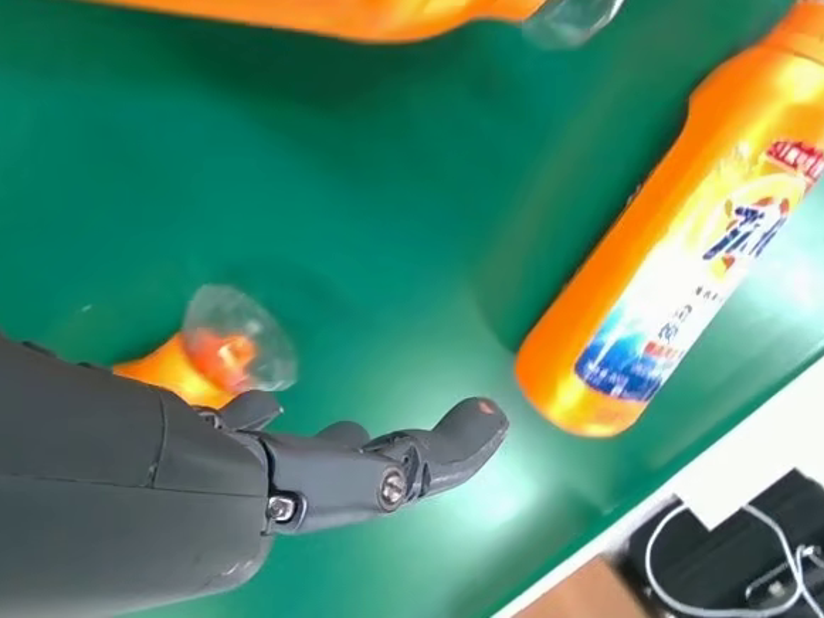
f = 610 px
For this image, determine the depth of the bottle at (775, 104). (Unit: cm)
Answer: Roughly 31.6 cm from the viewpoint.
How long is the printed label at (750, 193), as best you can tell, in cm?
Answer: Around 17.3 cm long.
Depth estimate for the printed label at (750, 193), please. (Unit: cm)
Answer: Looks like 33.4 cm.
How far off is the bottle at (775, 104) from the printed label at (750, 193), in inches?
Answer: It's about 1.9 in.
